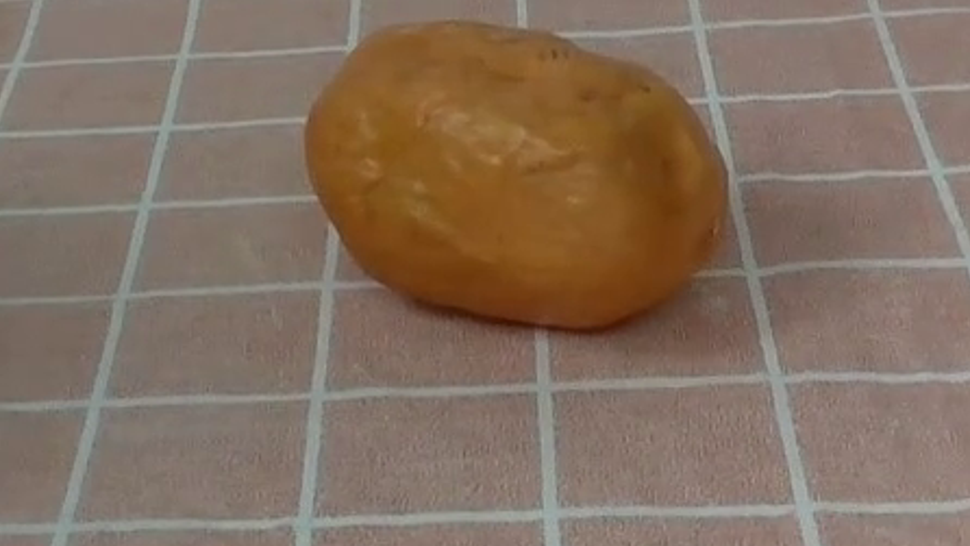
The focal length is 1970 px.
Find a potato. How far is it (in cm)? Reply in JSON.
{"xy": [514, 166], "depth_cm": 39.0}
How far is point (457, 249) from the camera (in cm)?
39.8
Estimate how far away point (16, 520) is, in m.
0.383
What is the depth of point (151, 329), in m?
0.433
